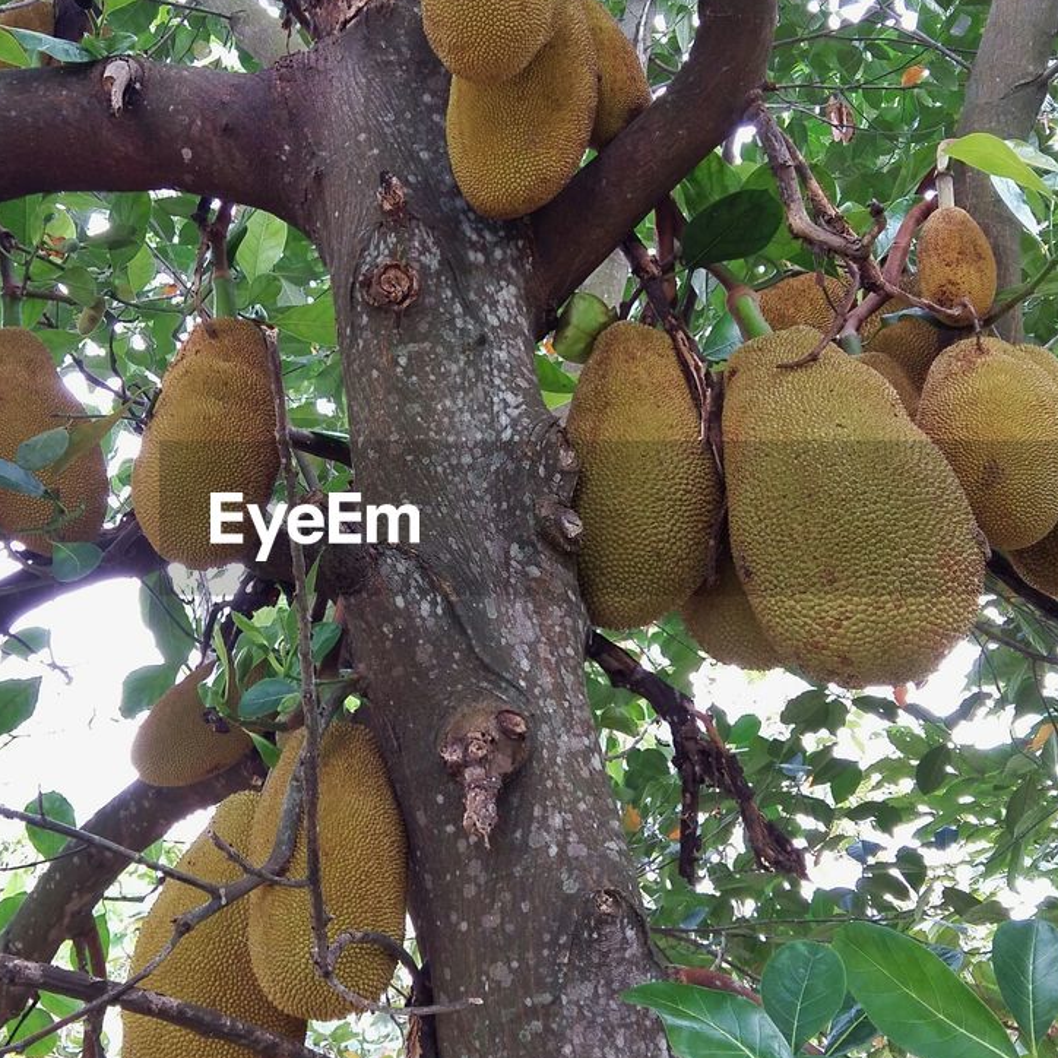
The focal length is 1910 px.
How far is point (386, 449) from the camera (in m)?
2.07
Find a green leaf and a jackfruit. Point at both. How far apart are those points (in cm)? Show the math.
Green leaf: pixel (731, 1045), depth ≈ 156.7 cm
Jackfruit: pixel (845, 518), depth ≈ 202.5 cm
Difference in the image plane ≈ 47.3 cm
Depth difference = 202.5 − 156.7 = 45.8 cm
Distance = √(difference in the image plane² + depth difference²) = √(47.3² + 45.8²) = 65.8 cm
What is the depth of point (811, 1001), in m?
1.62
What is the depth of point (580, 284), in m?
2.32
